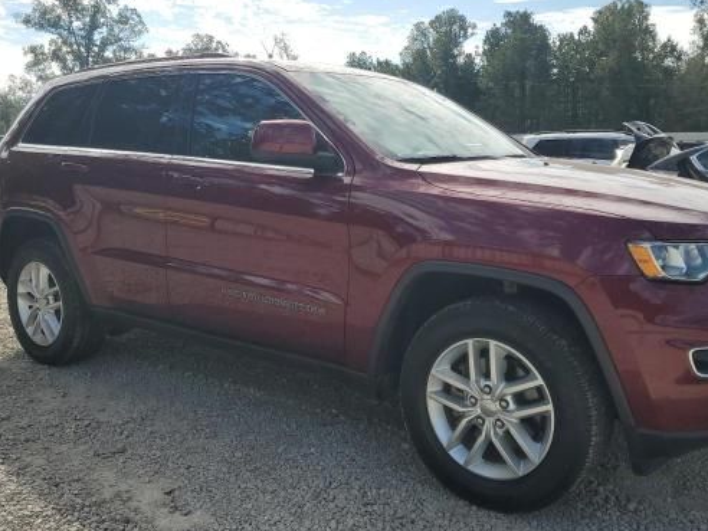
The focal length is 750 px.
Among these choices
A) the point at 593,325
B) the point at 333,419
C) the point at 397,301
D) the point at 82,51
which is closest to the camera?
the point at 593,325

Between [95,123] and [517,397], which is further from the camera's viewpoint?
[95,123]

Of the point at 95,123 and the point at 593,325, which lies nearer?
the point at 593,325

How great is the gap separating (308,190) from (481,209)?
0.86 m

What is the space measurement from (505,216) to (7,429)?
272 cm

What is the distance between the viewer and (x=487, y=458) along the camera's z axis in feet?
9.81

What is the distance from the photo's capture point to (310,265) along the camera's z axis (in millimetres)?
3348

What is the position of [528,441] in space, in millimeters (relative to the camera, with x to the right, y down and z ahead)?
(668, 671, 2813)

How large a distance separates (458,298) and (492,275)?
1.29ft

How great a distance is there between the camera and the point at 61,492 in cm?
314

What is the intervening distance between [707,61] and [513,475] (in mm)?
80268

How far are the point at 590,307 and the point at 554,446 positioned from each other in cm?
54

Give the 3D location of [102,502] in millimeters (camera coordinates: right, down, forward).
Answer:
(-1016, 963, 3059)

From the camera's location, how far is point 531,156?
13.3 feet

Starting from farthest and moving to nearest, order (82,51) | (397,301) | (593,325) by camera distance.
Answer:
(82,51) > (397,301) > (593,325)

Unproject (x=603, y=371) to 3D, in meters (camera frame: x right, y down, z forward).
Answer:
(0.90, 0.38, 2.64)

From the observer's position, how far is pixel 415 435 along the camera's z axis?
309 cm

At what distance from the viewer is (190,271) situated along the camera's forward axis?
152 inches

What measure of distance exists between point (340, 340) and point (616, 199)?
4.31ft

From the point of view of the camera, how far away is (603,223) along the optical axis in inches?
102

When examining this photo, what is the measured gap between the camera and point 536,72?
3084 inches

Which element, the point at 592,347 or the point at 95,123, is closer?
the point at 592,347

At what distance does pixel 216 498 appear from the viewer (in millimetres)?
3080
